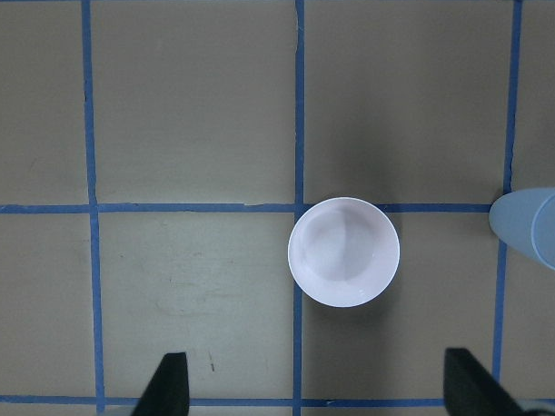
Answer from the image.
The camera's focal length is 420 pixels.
point (x=166, y=175) distance from lens = 48.8 cm
range to point (x=539, y=22) = 46.6 cm
depth reading for point (x=40, y=257) = 49.8 cm
sensor-to-point (x=193, y=284) distance = 49.9 cm
point (x=268, y=11) camera range = 46.9 cm
point (x=228, y=128) ↔ point (x=40, y=257) distance = 26.9 cm
point (x=272, y=55) camera distance = 47.4 cm
